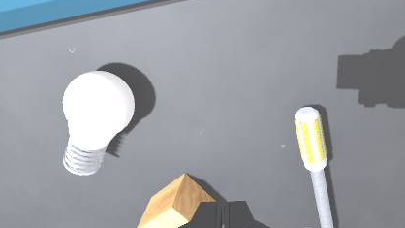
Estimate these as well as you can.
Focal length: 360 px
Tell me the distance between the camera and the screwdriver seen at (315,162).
24 centimetres
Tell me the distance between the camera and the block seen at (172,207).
25 centimetres
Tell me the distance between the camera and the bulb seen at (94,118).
23 centimetres
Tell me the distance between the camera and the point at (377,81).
22 centimetres
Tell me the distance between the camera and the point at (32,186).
32 centimetres
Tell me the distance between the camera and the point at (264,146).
26 centimetres
